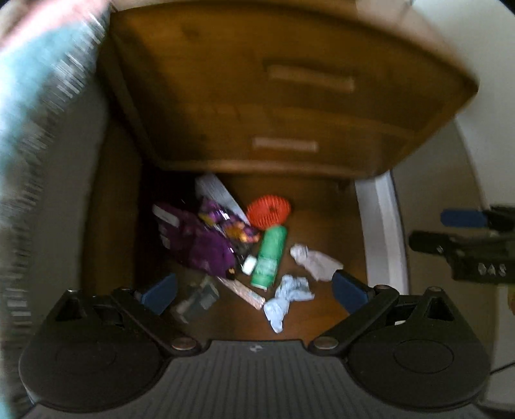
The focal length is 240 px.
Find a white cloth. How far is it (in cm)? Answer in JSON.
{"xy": [292, 288], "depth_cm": 45.6}
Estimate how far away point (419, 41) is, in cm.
15.7
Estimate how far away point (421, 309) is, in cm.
6.9
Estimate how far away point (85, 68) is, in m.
0.156
